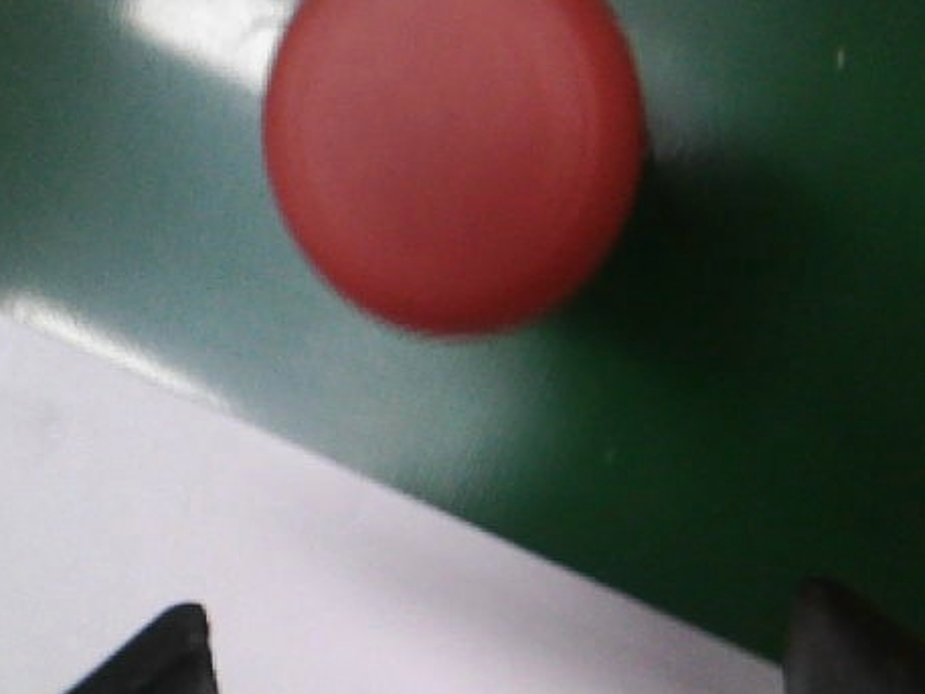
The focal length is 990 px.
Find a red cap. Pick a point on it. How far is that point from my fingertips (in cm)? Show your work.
Where the fingertips would meet: at (517, 671), depth ≈ 11.7 cm
Red cap: at (454, 98), depth ≈ 8.6 cm
Ahead = object depth - fingertip depth = 8.6 - 11.7 = -3.1 cm
Right of the fingertips ≈ -0.6 cm
Down from the fingertips ≈ -5.8 cm
Straight-line distance = √(ahead² + right² + down²) = √((-3.1)² + (-0.6)² + (-5.8)²) = 6.6 cm
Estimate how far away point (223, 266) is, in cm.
17.8
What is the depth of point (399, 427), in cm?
18.0
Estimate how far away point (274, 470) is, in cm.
25.9
